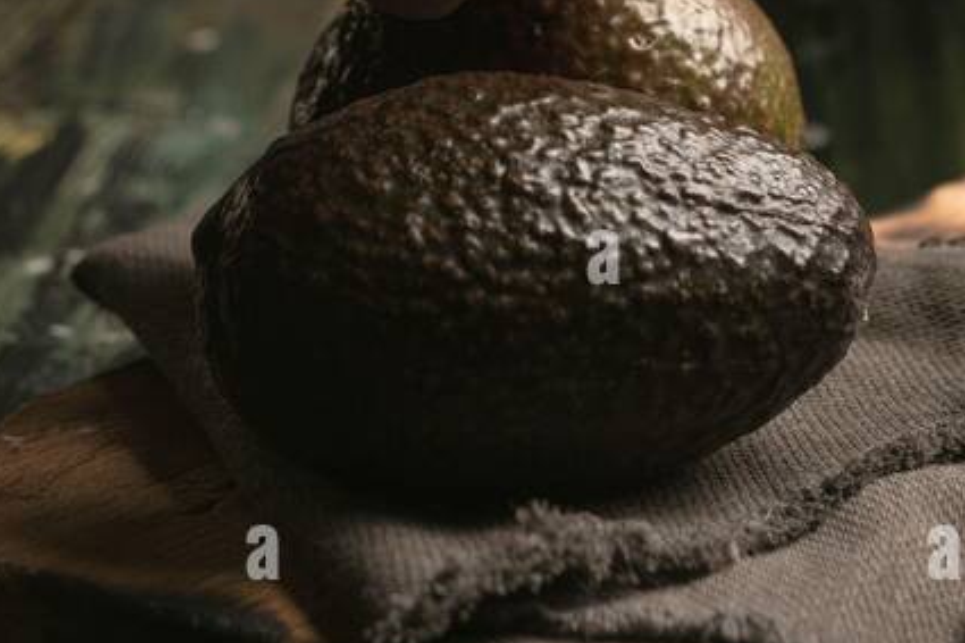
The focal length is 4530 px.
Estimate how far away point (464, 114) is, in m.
0.69
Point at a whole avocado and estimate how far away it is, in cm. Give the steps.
Position in the image: (523, 287)
Edges: (203, 301), (870, 269)
Size in the image = sqrt((870 - 203)**2 + (301 - 269)**2) = 668 px
Physical size ~ 10.1 cm
Depth = focal length * physical size / size in the image = 4530 * 10.1 / 668 = 68.5 cm
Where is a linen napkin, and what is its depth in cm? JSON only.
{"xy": [748, 541], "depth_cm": 67.9}
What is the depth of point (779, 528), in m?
0.68
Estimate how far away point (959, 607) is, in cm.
67.3
